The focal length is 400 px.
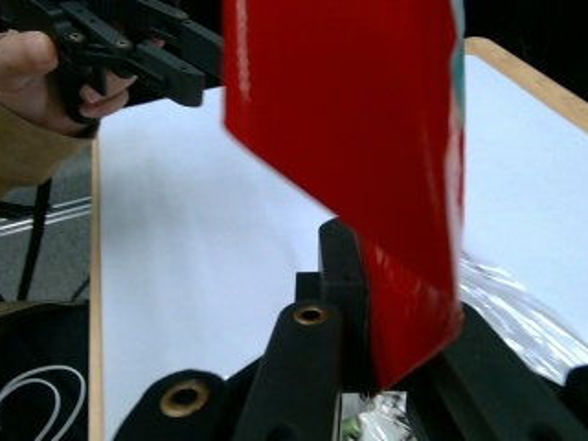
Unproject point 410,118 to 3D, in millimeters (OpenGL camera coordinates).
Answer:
(16, 14, -52)

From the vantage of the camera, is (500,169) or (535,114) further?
(535,114)

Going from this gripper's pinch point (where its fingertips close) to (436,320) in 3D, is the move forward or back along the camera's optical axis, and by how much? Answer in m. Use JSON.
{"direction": "back", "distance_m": 0.050}

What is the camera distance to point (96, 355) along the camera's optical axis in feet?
0.993

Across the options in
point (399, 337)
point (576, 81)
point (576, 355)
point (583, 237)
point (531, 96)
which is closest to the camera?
point (399, 337)

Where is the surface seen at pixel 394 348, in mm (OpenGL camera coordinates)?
(18, -23, -70)

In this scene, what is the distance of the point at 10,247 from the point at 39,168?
47.21 inches

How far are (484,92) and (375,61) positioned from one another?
0.503 m

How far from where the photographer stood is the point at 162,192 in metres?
0.407

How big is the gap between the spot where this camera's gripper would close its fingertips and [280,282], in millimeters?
217

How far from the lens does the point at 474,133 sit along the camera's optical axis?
0.428 metres

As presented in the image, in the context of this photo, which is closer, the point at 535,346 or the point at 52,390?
the point at 535,346

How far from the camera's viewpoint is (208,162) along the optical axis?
431 millimetres

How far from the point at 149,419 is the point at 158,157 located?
0.422 m

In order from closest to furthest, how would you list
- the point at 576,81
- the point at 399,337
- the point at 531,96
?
1. the point at 399,337
2. the point at 531,96
3. the point at 576,81

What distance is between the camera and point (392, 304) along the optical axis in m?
0.070

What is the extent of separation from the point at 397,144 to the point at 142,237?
0.351m

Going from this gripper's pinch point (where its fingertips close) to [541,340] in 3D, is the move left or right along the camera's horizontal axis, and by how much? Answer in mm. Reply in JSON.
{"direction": "right", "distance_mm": 158}

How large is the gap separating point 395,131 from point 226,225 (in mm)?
326

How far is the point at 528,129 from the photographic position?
0.426 metres

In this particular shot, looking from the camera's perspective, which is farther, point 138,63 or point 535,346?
point 535,346

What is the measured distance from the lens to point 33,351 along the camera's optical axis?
0.389 meters

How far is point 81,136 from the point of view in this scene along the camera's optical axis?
0.330m

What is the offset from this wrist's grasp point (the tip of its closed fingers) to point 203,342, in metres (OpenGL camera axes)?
(-0.082, -0.083, -0.184)

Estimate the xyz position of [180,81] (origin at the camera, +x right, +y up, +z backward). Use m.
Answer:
(-0.063, 0.078, -0.229)

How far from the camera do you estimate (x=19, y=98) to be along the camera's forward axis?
277 mm

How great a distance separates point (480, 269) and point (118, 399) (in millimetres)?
282
